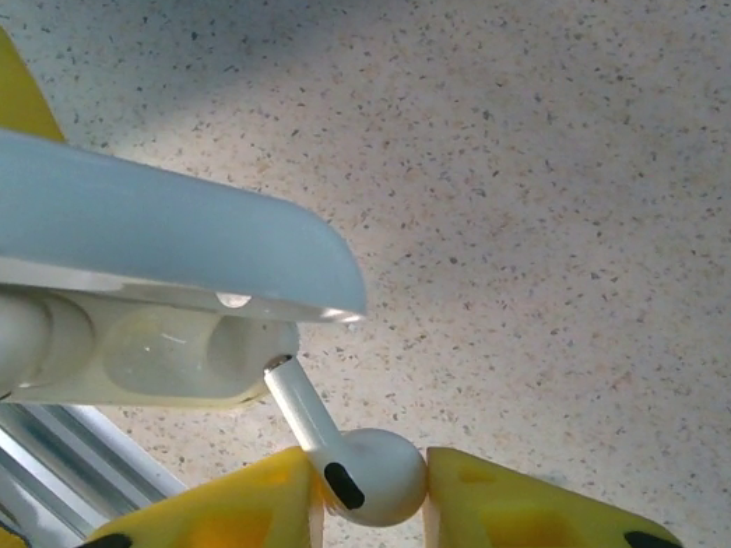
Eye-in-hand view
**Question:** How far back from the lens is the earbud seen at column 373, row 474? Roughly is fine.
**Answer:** 3 in

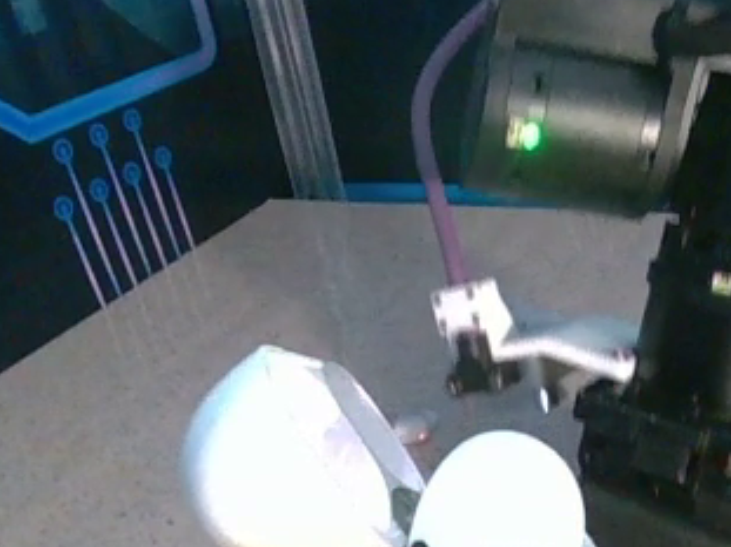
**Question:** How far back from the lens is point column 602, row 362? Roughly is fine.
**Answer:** 12 in

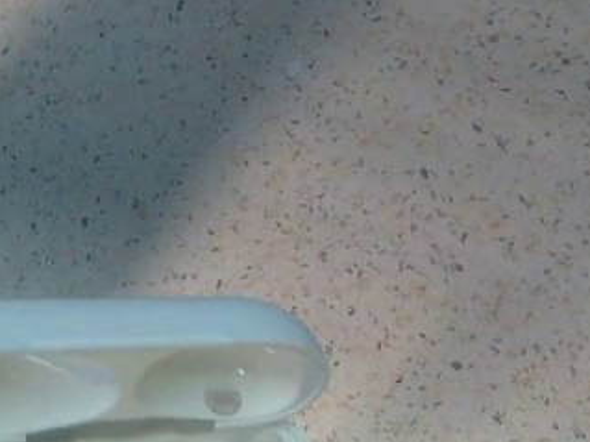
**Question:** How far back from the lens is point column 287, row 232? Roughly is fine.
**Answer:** 12 in

